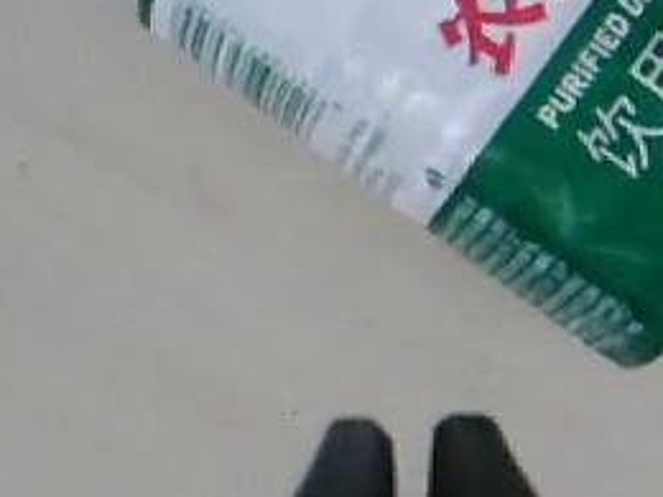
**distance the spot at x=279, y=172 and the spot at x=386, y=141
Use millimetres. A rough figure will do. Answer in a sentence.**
The distance is about 76 mm.

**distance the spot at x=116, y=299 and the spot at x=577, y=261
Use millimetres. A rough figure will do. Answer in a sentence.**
The distance is about 115 mm.

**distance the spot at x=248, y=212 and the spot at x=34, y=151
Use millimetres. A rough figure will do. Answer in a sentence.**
The distance is about 44 mm.

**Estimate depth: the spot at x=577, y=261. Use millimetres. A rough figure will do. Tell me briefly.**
Estimated at 164 mm.

